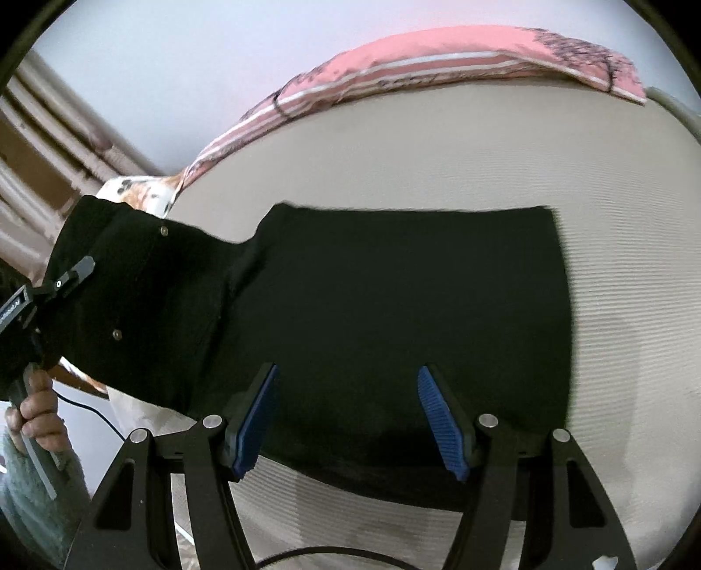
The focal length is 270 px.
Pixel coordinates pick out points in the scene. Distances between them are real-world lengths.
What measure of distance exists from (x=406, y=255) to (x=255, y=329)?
5.41 inches

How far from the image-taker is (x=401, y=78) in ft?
0.989

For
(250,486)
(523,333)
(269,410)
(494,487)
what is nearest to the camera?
(494,487)

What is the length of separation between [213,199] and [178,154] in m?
0.633

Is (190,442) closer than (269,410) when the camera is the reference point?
Yes

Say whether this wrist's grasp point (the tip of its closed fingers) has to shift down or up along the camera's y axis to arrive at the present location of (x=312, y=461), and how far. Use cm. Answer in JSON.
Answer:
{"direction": "down", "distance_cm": 7.5}

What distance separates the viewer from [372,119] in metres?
0.319

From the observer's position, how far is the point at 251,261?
25.1 cm

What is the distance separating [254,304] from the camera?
0.232 meters

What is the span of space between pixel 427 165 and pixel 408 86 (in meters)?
0.211

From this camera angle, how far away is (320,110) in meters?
0.398

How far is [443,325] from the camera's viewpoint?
0.161 metres

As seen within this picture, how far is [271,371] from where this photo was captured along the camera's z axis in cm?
10.5

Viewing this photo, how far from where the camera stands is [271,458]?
0.171 meters

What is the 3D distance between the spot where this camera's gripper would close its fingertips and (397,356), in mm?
47

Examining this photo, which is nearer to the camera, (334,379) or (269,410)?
(269,410)

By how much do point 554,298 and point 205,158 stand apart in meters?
0.695

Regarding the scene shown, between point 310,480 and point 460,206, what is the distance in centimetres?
23.7

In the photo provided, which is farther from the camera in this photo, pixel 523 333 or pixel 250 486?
pixel 250 486

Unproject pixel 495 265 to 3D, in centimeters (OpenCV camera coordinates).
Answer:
(9.9, -2.1, 16.0)

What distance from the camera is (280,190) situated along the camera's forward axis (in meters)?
0.326

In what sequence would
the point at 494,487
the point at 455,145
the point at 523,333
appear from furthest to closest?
1. the point at 455,145
2. the point at 523,333
3. the point at 494,487

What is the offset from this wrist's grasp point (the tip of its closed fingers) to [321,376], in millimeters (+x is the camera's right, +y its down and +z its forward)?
(-19, 19, 50)

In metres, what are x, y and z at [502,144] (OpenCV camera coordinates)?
(0.157, -0.154, 0.208)

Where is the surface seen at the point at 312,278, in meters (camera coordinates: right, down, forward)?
(-0.028, -0.014, 0.216)

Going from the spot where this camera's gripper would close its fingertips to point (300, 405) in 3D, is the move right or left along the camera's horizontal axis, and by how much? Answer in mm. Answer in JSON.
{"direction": "left", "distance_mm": 34}

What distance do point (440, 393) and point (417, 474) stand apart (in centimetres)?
8.0
